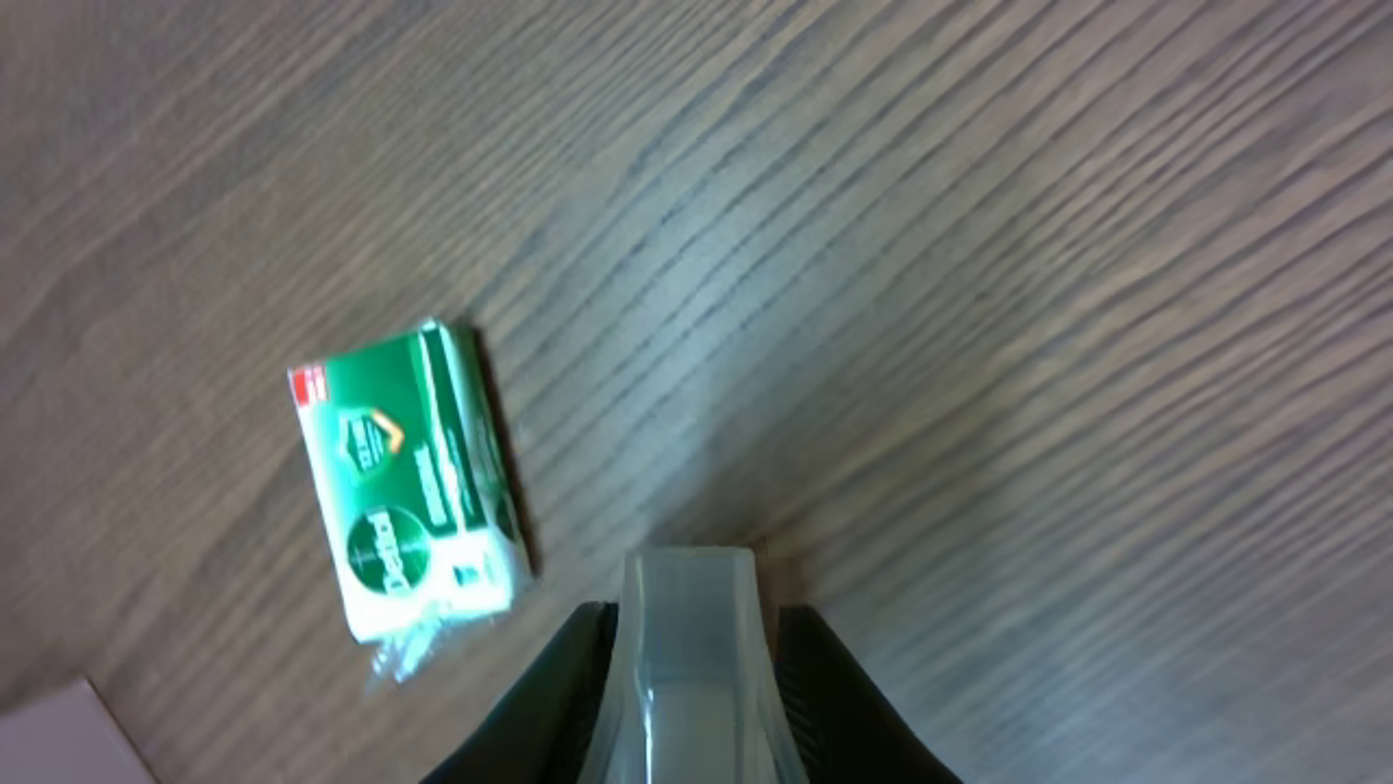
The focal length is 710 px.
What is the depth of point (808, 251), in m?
0.218
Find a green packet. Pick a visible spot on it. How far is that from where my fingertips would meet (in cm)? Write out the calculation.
Where the fingertips would meet: pixel (688, 648), depth ≈ 9.5 cm
Green packet: pixel (427, 552), depth ≈ 21.0 cm
Forward = object depth - fingertip depth = 21.0 - 9.5 = 11.5 cm
Right of the fingertips ≈ -7.8 cm
Down from the fingertips ≈ 1.4 cm
Straight-line distance = √(forward² + right² + down²) = √(11.5² + (-7.8)² + 1.4²) = 14.0 cm
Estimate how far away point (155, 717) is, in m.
0.256
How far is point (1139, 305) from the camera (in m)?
0.206
